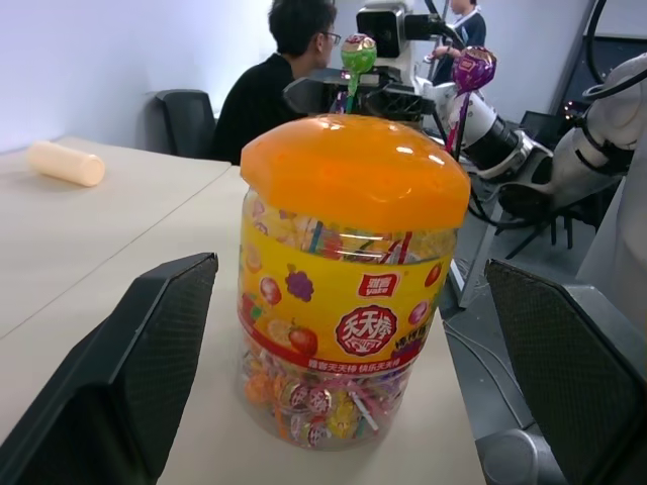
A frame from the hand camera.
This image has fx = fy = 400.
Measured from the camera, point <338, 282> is 206 millimetres away.
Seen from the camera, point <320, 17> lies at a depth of 983 millimetres.
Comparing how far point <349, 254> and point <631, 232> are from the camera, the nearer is point <349, 254>.
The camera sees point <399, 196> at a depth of 187 millimetres.
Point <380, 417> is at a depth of 272 millimetres.
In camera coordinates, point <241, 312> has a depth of 259 millimetres.
